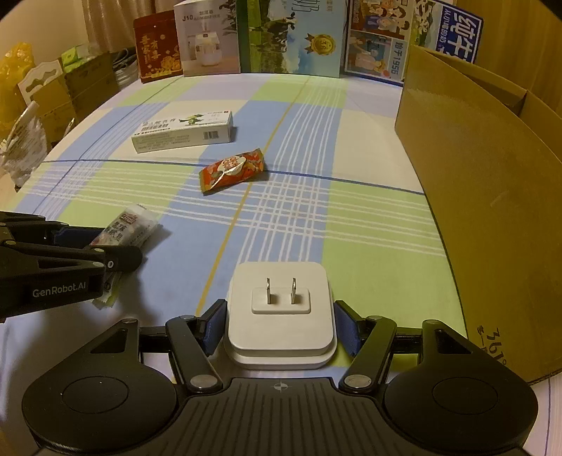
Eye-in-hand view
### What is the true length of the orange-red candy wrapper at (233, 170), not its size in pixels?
The length of the orange-red candy wrapper at (233, 170) is about 0.065m.

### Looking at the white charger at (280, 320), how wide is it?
The real width of the white charger at (280, 320) is roughly 0.051m.

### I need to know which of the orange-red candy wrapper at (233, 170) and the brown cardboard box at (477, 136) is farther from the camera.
Comparing how far the orange-red candy wrapper at (233, 170) and the brown cardboard box at (477, 136) are from the camera, the farther is the orange-red candy wrapper.

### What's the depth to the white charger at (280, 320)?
The white charger at (280, 320) appears at a camera distance of 0.120m.

